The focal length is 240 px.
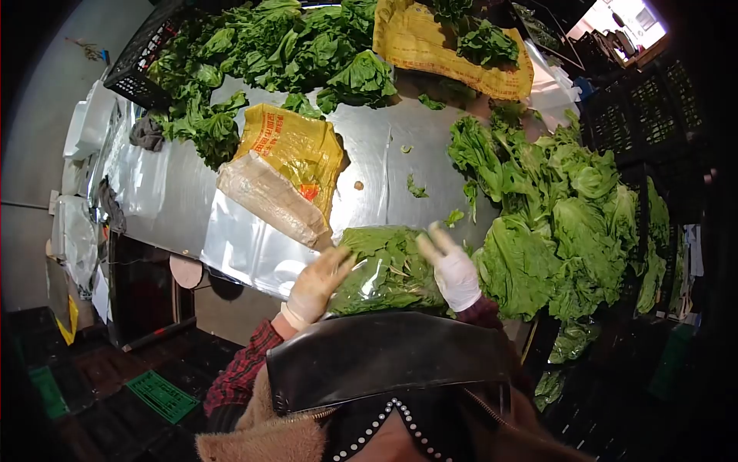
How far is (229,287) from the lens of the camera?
1469 millimetres

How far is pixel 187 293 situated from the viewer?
1.411 m

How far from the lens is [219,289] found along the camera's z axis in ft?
4.843

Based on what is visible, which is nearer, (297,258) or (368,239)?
(368,239)

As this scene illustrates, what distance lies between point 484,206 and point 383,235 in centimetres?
34.2

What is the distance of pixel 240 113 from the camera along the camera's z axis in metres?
0.669

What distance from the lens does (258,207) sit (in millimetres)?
552

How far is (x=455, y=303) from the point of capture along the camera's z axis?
38.7 centimetres

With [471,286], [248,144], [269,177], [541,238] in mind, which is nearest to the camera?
[471,286]

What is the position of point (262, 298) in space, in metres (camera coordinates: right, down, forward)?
(-0.627, 0.437, 1.406)

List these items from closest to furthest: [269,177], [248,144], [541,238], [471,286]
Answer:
1. [471,286]
2. [541,238]
3. [269,177]
4. [248,144]

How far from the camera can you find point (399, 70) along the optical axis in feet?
2.103

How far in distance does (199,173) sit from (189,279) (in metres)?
0.704

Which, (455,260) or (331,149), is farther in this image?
(331,149)

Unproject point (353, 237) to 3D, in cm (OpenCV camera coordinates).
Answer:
(-1.2, 1.4, 49.7)

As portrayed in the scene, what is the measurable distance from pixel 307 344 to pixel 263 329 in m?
0.185

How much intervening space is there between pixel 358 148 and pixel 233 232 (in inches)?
17.45

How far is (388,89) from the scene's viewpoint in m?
0.590

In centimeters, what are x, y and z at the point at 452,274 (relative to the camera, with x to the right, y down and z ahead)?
(15.8, 7.5, 37.6)

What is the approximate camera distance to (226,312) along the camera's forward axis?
1.451m

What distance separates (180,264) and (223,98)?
91.3cm

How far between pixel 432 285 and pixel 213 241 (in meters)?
0.631

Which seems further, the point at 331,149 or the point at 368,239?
the point at 331,149
